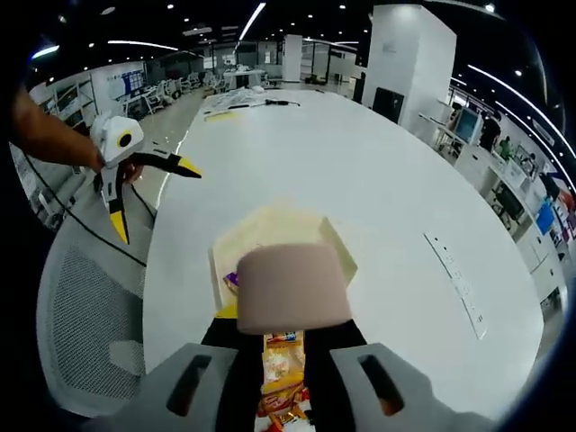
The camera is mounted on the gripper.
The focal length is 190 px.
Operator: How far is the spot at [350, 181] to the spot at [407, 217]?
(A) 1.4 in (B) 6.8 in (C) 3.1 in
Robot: B
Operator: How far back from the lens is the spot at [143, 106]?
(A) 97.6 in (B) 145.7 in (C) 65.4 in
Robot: B
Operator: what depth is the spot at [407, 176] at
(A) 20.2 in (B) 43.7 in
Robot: A
